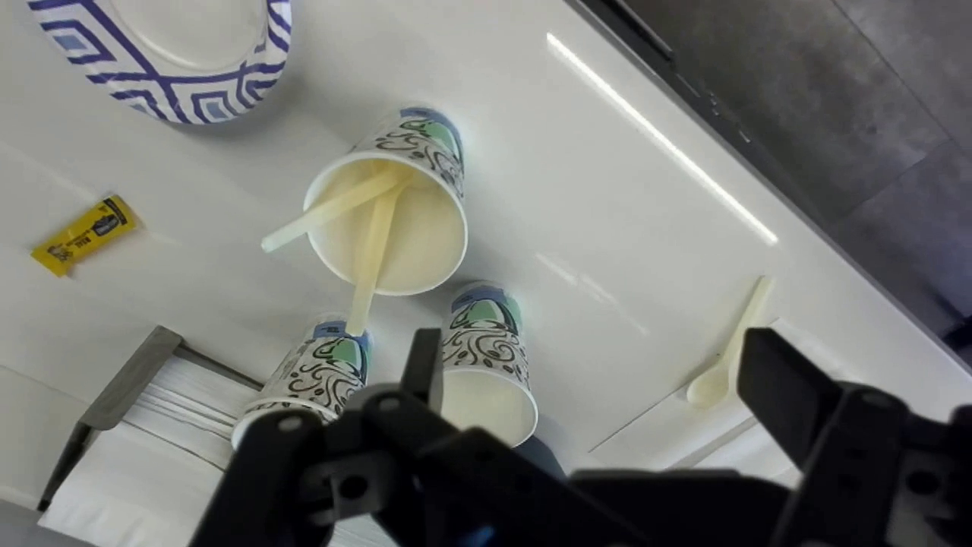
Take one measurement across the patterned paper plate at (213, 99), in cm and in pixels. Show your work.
True size ≈ 13.0 cm
Edge pixels: (69, 63), (285, 63)
Size in pixels = 285 − 69 = 216 px
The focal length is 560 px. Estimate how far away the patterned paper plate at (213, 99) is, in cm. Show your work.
Distance = focal length × true size / size in pixels = 560 × 13.0 / 216 = 33.7 cm
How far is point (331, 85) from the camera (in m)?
0.364
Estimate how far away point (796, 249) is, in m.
0.415
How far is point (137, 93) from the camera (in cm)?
34.1
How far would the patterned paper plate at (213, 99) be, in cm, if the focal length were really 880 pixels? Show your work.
Distance = focal length × true size / size in pixels = 880 × 13.0 / 216 = 53.0 cm
